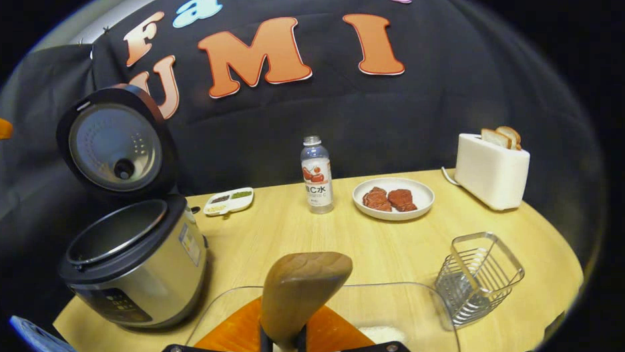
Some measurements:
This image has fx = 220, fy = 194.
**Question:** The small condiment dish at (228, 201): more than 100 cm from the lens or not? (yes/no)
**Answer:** no

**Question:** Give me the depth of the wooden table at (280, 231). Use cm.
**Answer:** 45.0 cm

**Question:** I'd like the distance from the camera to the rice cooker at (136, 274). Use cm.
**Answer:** 14.8 cm

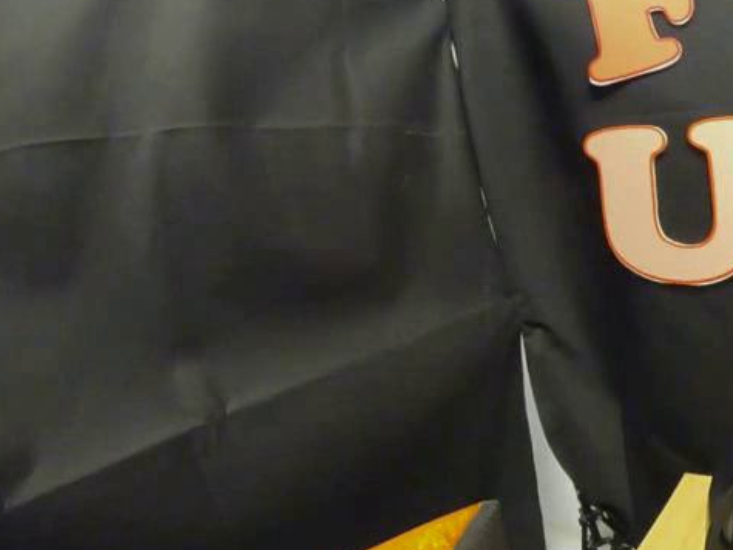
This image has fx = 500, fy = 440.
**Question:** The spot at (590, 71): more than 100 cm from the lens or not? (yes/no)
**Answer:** no

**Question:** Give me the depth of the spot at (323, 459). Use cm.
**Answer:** 67.3 cm

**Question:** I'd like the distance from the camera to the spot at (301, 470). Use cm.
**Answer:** 64.5 cm

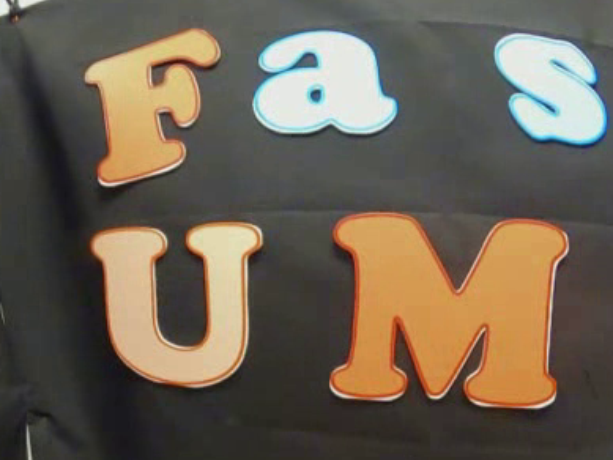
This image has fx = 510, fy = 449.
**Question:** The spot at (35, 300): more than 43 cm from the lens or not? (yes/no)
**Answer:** yes

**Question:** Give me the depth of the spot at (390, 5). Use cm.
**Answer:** 84.7 cm

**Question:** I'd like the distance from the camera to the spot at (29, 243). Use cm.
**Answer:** 92.0 cm

